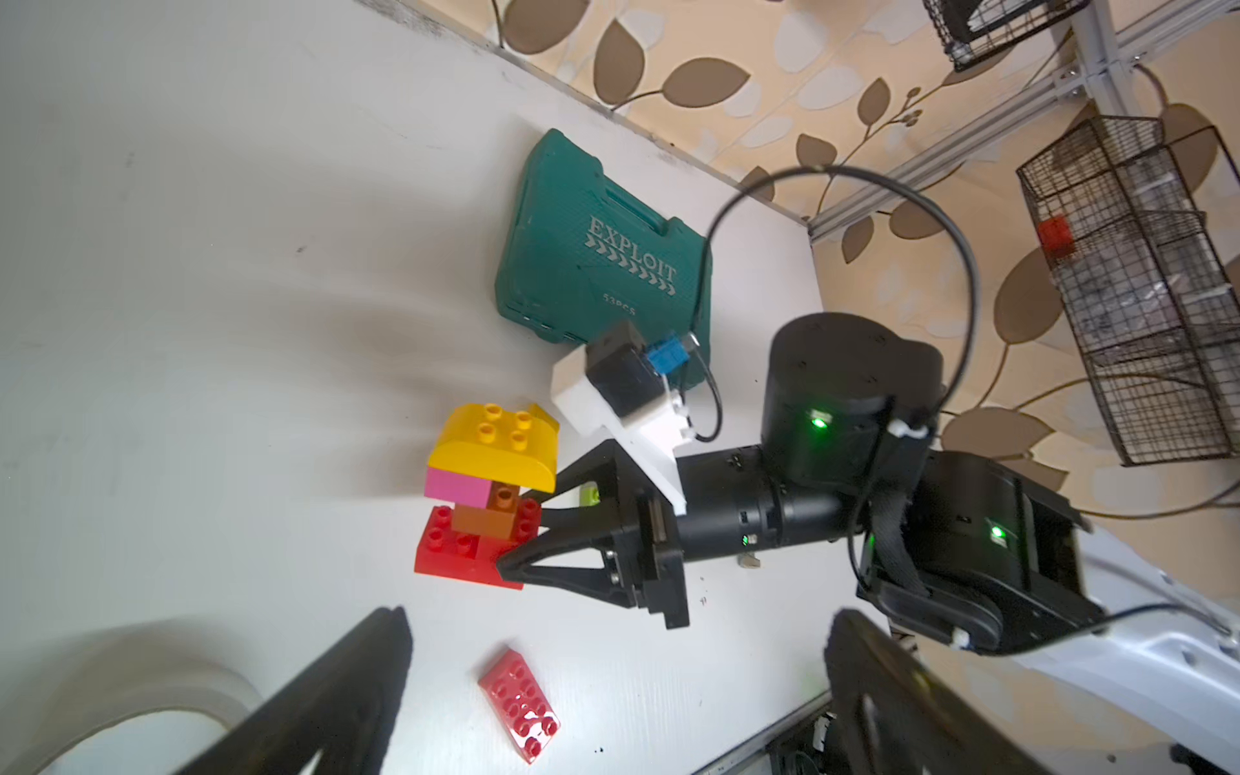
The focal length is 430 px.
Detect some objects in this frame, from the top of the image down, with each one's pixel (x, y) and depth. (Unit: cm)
red toy brick: [1054, 235]; 55.1 cm
green plastic tool case: [583, 256]; 41.4 cm
red toy brick: [443, 551]; 25.0 cm
red toy brick: [517, 700]; 31.7 cm

